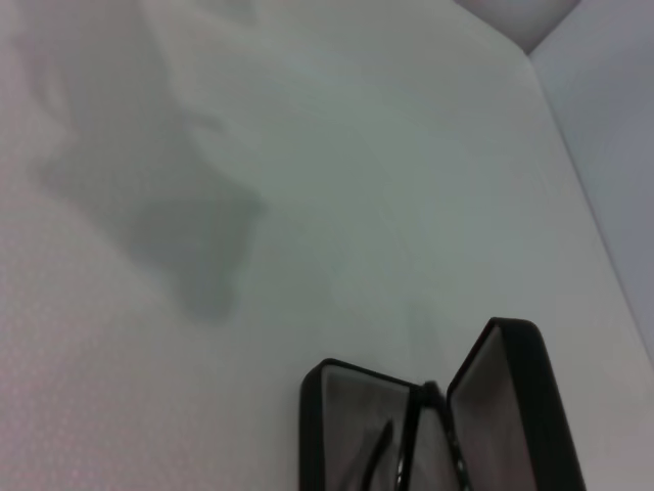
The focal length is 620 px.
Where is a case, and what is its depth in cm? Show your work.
Pixel: (378, 432)
Endpoints: (300, 404), (561, 404)
Span in the image = 561 - 300 = 261 px
Real span ~ 9.1 cm
Depth = focal length * real span / span in the image = 620 * 9.1 / 261 = 21.6 cm
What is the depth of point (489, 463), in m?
0.214
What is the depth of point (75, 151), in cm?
23.5
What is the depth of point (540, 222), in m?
0.440
